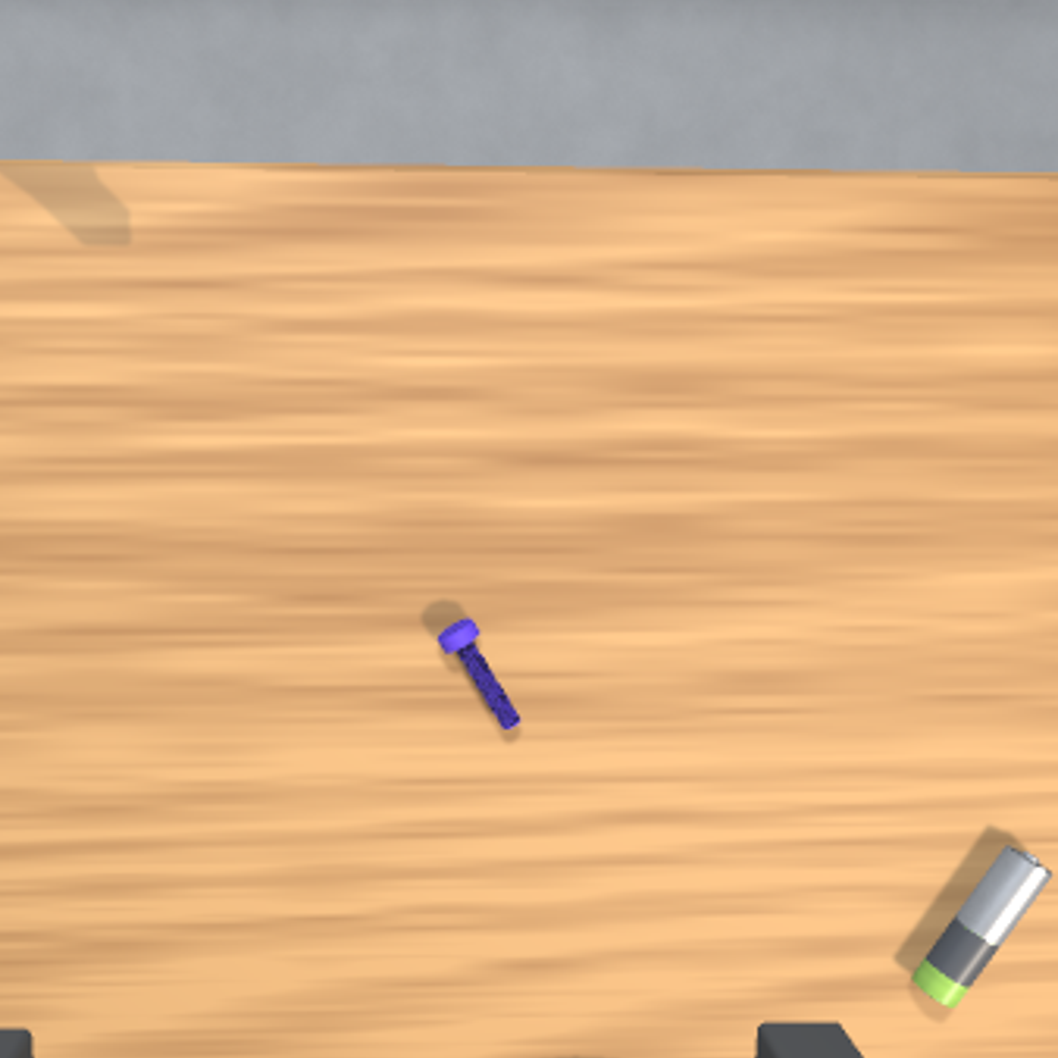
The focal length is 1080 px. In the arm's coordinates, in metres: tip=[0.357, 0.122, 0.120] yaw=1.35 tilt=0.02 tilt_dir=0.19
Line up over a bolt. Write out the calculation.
Bolt: pixel (480, 671)
Spot straight below the gripper: (395, 663)
Offset right in the image ≈ 0.023 m
Offset up in the image ≈ 0.000 m
Image right, in the arm's axes = (cos(yaw), sin(yaw)) = (cos(1.35), sin(1.35)) = (0.219, 0.976)
Image up, in the arm's axes = (-sin(yaw), cos(yaw)) = (-0.976, 0.219)
Move = offset right × image right + offset up × image up = 0.023 × (0.219, 0.976) + 0.000 × (-0.976, 0.219) = (0.005, 0.022) m
Target = tip + move = (0.357, 0.122) + (0.005, 0.022) = (0.362, 0.144) m
Distance to move = √(0.005² + 0.022²) = 0.023 m
Lined up before moving (within 0.02 m)? 0.023 ≥ 0.02, so no
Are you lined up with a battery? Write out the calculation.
Battery: pixel (981, 924)
Spot straight below the gripper: (395, 663)
Offset right in the image ≈ 0.172 m
Offset up in the image ≈ -0.077 m
Image right, in the arm's axes = (cos(yaw), sin(yaw)) = (cos(1.35), sin(1.35)) = (0.219, 0.976)
Image up, in the arm's axes = (-sin(yaw), cos(yaw)) = (-0.976, 0.219)
Move = offset right × image right + offset up × image up = 0.172 × (0.219, 0.976) + (-0.077) × (-0.976, 0.219) = (0.113, 0.151) m
Target = tip + move = (0.357, 0.122) + (0.113, 0.151) = (0.470, 0.273) m
Distance to move = √(0.113² + 0.151²) = 0.189 m
Lined up (within 0.02 m)? 0.189 ≥ 0.02, so no
